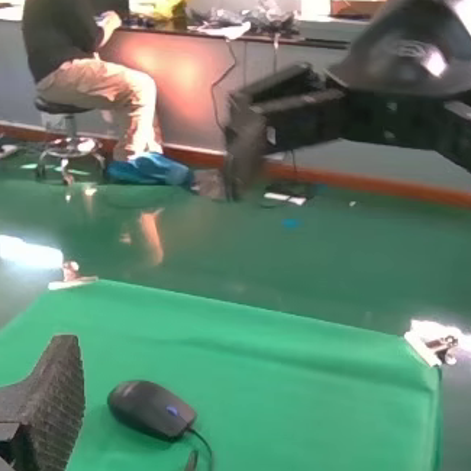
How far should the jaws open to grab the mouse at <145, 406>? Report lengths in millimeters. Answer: 53 millimeters
